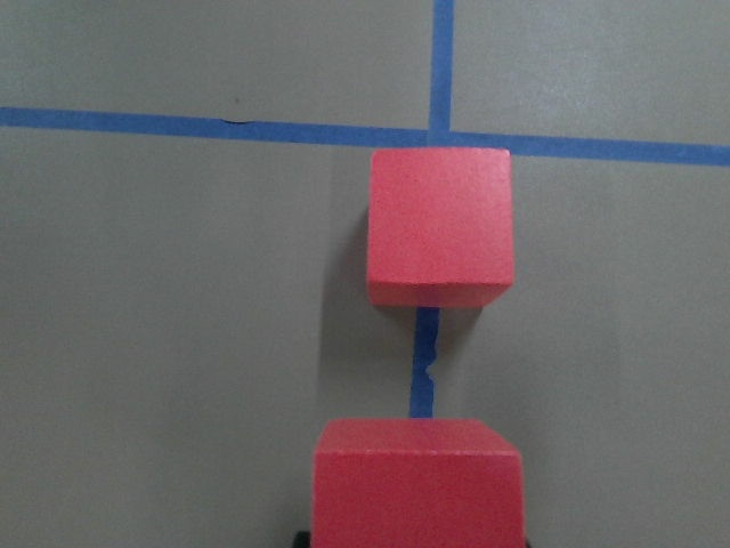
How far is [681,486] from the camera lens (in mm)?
207

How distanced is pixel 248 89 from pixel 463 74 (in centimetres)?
10.3

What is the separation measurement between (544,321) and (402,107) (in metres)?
0.12

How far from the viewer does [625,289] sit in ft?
0.74

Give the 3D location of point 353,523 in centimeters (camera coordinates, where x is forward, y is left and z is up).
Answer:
(12.7, 0.3, -6.1)

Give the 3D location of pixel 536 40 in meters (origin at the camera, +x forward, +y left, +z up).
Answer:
(0.251, -0.082, 0.111)

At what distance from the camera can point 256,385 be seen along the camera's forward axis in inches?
8.76

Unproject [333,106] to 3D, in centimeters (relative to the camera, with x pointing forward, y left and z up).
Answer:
(24.8, 1.5, 7.8)

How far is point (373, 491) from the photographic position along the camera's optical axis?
0.420 feet

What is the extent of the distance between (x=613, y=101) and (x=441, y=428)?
17.7 centimetres

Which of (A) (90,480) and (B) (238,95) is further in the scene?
(B) (238,95)

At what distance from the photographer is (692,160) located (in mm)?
236

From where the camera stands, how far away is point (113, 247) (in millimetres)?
238

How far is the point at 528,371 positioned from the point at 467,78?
13.8cm

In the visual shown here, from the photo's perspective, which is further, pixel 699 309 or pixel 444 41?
pixel 444 41

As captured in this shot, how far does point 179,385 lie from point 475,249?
0.14 metres

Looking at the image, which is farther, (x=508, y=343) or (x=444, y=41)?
(x=444, y=41)

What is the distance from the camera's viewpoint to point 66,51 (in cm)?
26.1

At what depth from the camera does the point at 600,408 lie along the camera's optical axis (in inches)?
8.45

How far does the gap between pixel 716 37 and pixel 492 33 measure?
0.11 m

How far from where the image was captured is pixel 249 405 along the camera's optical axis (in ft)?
0.72
